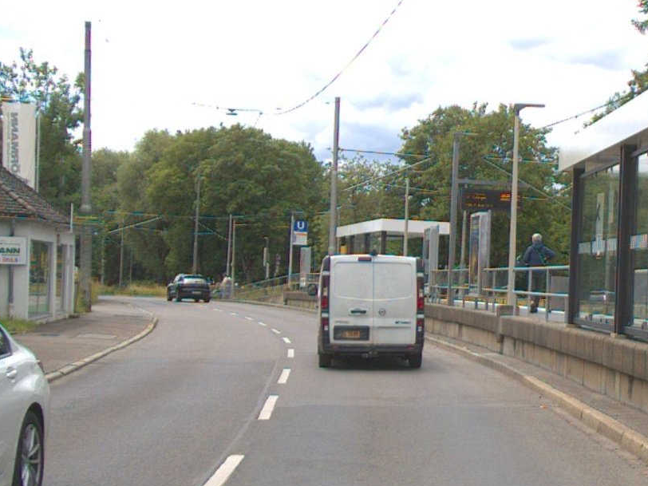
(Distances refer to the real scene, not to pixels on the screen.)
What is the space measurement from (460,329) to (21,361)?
2303 centimetres

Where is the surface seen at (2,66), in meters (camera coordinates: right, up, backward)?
(-16.62, 8.77, -70.82)

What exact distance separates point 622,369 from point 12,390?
28.1 feet

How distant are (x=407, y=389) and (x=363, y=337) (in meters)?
3.38

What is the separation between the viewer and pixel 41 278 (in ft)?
115

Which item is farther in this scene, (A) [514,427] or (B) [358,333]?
(B) [358,333]

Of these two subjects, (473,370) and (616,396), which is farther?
(473,370)

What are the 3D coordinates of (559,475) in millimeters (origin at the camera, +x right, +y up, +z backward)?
(1946, -1834, -10496)

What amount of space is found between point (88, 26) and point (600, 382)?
114 feet

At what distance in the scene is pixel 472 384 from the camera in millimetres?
19606

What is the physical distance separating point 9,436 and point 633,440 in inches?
239

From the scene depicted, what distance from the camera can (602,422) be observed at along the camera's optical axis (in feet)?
44.7

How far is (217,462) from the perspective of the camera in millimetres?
11250

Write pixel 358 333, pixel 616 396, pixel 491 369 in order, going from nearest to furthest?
pixel 616 396 → pixel 358 333 → pixel 491 369

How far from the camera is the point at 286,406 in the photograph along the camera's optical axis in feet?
53.4

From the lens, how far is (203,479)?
34.2 ft

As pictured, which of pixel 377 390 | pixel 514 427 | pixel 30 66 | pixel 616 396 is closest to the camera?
pixel 514 427

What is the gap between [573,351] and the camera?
18078 mm

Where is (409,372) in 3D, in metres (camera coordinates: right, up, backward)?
(1.48, -2.12, -22.12)

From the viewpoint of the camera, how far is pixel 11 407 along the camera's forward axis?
8.50 metres

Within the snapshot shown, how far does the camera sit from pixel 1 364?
7.90m

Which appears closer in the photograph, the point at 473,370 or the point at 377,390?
the point at 377,390

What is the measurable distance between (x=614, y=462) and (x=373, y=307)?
36.1ft
